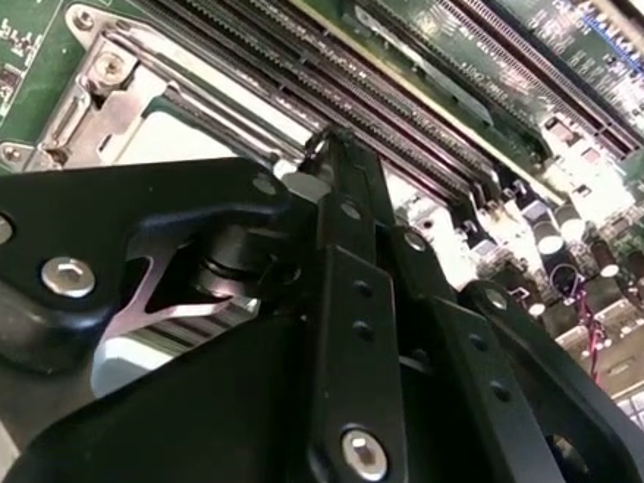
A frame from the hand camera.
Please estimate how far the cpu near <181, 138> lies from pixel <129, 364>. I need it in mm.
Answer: 119 mm
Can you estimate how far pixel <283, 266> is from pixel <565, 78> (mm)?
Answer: 97 mm
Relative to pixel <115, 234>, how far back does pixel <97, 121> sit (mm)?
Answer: 84 mm
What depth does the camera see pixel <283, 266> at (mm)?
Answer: 114 mm
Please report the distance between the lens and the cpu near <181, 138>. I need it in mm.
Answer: 170 mm
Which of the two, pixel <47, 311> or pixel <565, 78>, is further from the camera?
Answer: pixel <565, 78>
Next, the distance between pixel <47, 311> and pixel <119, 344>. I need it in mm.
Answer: 188 mm
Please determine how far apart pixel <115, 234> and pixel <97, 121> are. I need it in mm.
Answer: 98 mm
